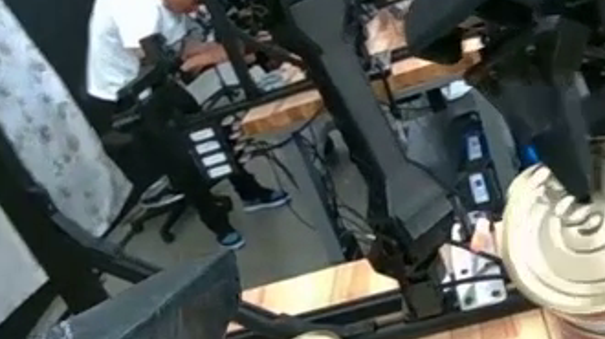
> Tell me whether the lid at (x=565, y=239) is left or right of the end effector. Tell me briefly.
The answer is right.
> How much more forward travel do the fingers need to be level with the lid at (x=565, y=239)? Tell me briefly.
Approx. 6.6 inches.
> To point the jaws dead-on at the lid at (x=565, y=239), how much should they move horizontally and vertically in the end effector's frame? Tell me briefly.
Go 3.1 inches right and 3.0 inches down.
